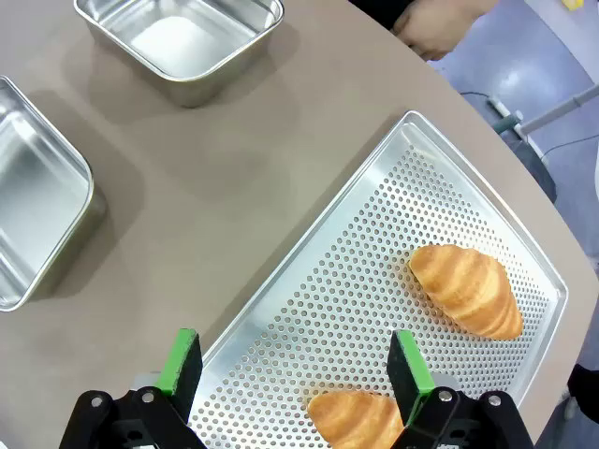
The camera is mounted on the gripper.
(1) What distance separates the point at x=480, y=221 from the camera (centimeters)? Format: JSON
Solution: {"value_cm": 31.2}
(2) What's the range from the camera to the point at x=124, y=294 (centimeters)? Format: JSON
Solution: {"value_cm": 23.7}
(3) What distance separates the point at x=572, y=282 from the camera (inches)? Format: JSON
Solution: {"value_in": 13.3}
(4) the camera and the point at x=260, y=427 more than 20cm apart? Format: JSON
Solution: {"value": true}
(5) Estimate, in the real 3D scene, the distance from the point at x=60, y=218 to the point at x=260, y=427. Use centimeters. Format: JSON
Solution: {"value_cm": 23.5}
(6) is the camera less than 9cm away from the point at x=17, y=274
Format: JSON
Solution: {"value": false}
